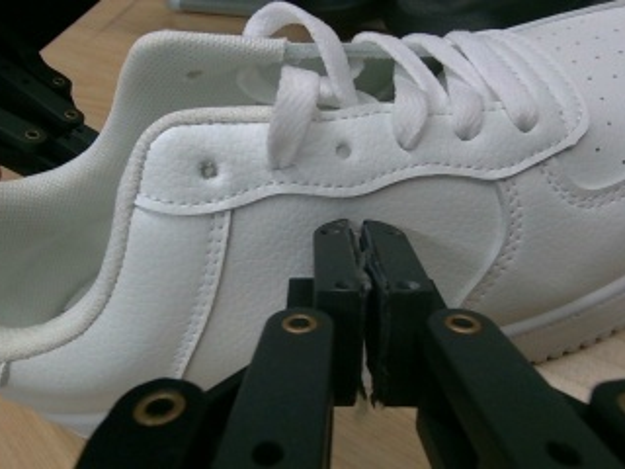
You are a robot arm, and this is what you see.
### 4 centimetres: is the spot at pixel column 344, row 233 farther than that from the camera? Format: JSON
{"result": true}

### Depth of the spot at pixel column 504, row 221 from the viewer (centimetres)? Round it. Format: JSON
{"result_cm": 10}

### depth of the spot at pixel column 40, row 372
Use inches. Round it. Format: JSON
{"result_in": 4}

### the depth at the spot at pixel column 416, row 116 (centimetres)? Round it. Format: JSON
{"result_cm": 10}

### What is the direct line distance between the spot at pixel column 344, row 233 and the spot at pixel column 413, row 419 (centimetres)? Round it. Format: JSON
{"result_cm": 8}

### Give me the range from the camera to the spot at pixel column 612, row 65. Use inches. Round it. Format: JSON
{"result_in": 4}

